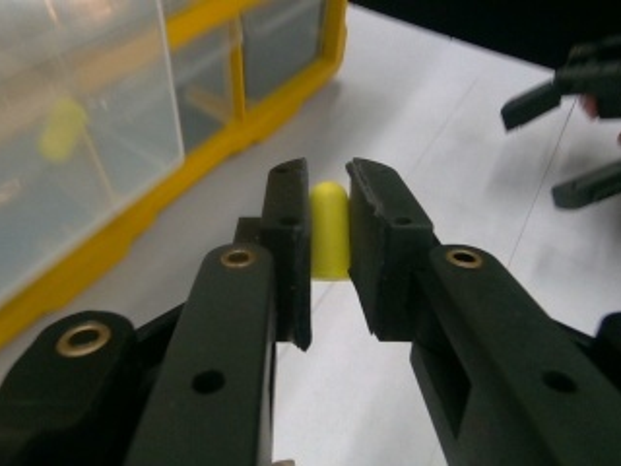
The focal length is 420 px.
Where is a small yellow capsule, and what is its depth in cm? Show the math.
Position in the image: (330, 228)
Endpoints: (330, 181), (330, 280)
Size in the image = 280 - 181 = 99 px
True size ~ 2.3 cm
Distance = focal length * true size / size in the image = 420 * 2.3 / 99 = 9.8 cm
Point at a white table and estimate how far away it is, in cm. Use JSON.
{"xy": [472, 117], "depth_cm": 39.1}
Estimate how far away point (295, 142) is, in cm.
35.4
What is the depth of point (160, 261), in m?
0.27
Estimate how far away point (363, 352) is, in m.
0.24
